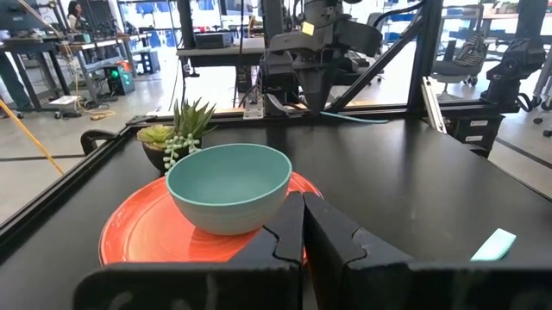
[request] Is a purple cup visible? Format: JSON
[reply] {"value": false}
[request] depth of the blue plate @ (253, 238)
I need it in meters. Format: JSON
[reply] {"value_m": null}
[request] In this picture, how far from the camera is the point at (235, 212)? I need it in meters. Format: JSON
[reply] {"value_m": 0.279}
